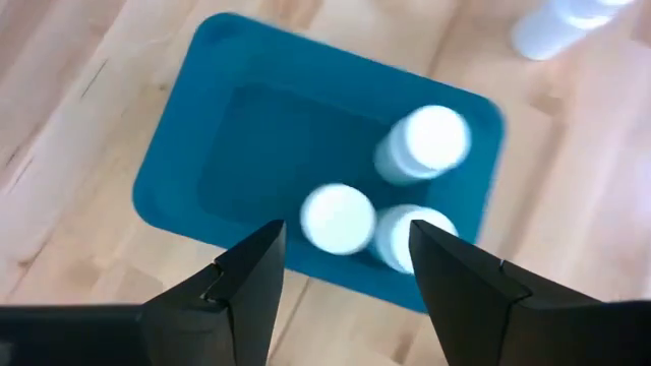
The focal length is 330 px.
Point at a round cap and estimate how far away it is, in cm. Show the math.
Location: (338, 211)
Edge pixels: (304, 202), (371, 236)
Size in pixels = √((371 - 304)² + (236 - 202)²) = 75 px
Physical size ≈ 3.9 cm
Distance = focal length × physical size / size in pixels = 330 × 3.9 / 75 = 17.2 cm
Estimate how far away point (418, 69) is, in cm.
26.3
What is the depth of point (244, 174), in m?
0.24
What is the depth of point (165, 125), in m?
0.18
